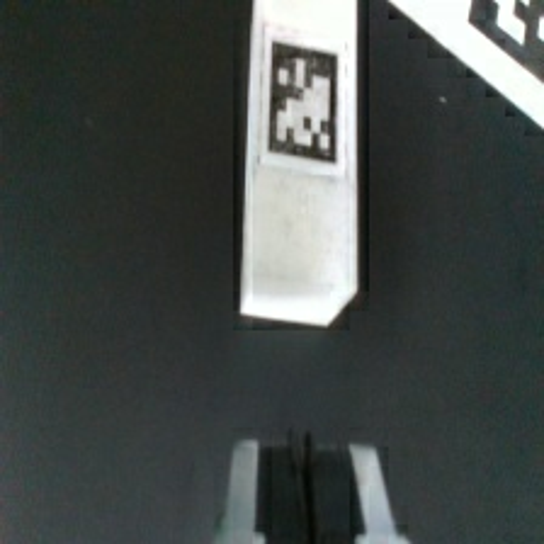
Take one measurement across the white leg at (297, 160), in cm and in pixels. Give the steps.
Physical size ≈ 3.1 cm
Edges: (247, 159), (356, 163)
Size in pixels = √((356 - 247)² + (163 - 159)²) = 109 px
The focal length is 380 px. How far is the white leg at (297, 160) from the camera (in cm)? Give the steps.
Depth = focal length × physical size / size in pixels = 380 × 3.1 / 109 = 10.8 cm
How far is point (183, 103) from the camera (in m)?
0.137
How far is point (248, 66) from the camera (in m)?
0.142
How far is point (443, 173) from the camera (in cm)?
14.7
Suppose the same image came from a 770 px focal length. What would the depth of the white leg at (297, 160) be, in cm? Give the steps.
Depth = focal length × physical size / size in pixels = 770 × 3.1 / 109 = 21.9 cm
